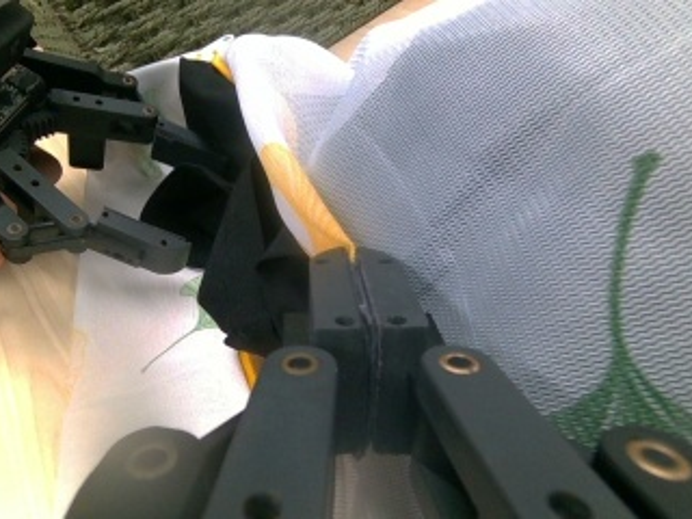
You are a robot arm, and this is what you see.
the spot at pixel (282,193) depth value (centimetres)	12.2
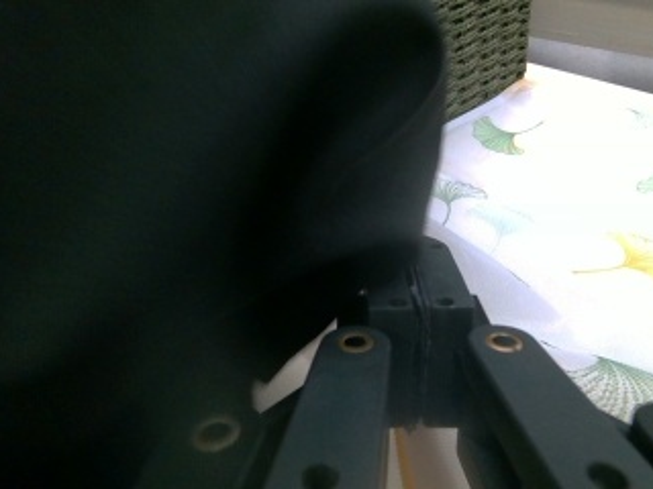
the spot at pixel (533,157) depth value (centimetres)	32.2
